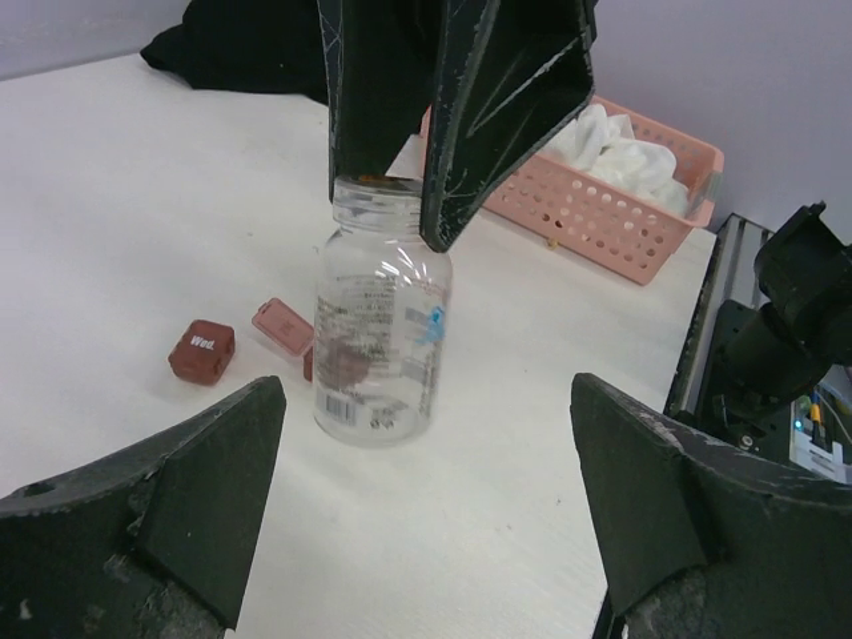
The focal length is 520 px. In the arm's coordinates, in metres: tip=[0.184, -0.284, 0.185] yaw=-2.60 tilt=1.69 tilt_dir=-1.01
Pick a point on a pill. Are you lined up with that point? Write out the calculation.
Pill: at (203, 353)
Spot straight below the gripper: (363, 595)
Error right in the image ≈ -0.114 m
Error up in the image ≈ 0.123 m
Image right, in the arm's axes = (cos(yaw), sin(yaw)) = (cos(-2.60), sin(-2.60)) = (-0.857, -0.516)
Image up, in the arm's axes = (-sin(yaw), cos(yaw)) = (0.516, -0.857)
Move = error right * image right + error up * image up = -0.114 * (-0.857, -0.516) + 0.123 * (0.516, -0.857) = (0.161, -0.047) m
Target = tip + move = (0.184, -0.284) + (0.161, -0.047) = (0.345, -0.331) m
Length of the move = sqrt(0.161^2 + (-0.047)^2) = 0.168 m
Lined up (within 0.02 m)? 0.168 >= 0.02, so no
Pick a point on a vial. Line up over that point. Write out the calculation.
Vial: at (382, 296)
Spot straight below the gripper: (363, 595)
Error right in the image ≈ -0.015 m (as if seen from straight overhead; perspective puts the point's pixel right of the landing spot)
Error up in the image ≈ 0.031 m
Image right, in the arm's axes = (cos(yaw), sin(yaw)) = (cos(-2.60), sin(-2.60)) = (-0.857, -0.516)
Image up, in the arm's axes = (-sin(yaw), cos(yaw)) = (0.516, -0.857)
Move = error right * image right + error up * image up = -0.015 * (-0.857, -0.516) + 0.031 * (0.516, -0.857) = (0.029, -0.019) m
Target = tip + move = (0.184, -0.284) + (0.029, -0.019) = (0.213, -0.303) m
Length of the move = sqrt(0.029^2 + (-0.019)^2) = 0.035 m
Lined up before the move (within 0.02 m)? 0.035 >= 0.02, so no
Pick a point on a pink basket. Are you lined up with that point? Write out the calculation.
Pink basket: at (587, 216)
Spot straight below the gripper: (363, 595)
Error right in the image ≈ 0.178 m
Error up in the image ≈ 0.327 m
Image right, in the arm's axes = (cos(yaw), sin(yaw)) = (cos(-2.60), sin(-2.60)) = (-0.857, -0.516)
Image up, in the arm's axes = (-sin(yaw), cos(yaw)) = (0.516, -0.857)
Move = error right * image right + error up * image up = 0.178 * (-0.857, -0.516) + 0.327 * (0.516, -0.857) = (0.016, -0.372) m
Target = tip + move = (0.184, -0.284) + (0.016, -0.372) = (0.200, -0.656) m
Length of the move = sqrt(0.016^2 + (-0.372)^2) = 0.372 m
Lined up (within 0.02 m)? 0.372 >= 0.02, so no
